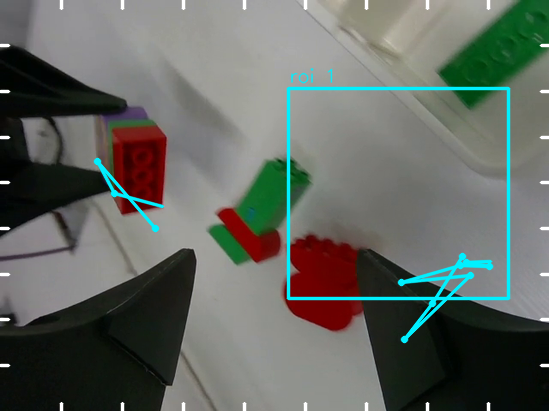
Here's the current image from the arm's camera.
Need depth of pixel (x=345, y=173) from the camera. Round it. In camera coordinates, pixel (x=345, y=173) has a depth of 26 cm.
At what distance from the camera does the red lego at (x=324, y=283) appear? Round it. The camera is separated from the red lego at (x=324, y=283) by 25 cm.
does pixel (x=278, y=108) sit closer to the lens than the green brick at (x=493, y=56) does no
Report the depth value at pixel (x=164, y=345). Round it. The estimated depth of pixel (x=164, y=345) from the camera is 11 cm.
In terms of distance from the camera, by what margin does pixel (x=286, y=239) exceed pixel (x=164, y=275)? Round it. Taking pixel (x=164, y=275) as the reference, pixel (x=286, y=239) is farther away by 20 cm.
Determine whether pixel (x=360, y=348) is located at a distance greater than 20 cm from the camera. yes
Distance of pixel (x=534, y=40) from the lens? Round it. Relative to the camera, pixel (x=534, y=40) sits at a depth of 18 cm.
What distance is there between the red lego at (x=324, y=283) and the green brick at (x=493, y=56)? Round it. A string stretched from the red lego at (x=324, y=283) to the green brick at (x=493, y=56) would measure 18 cm.
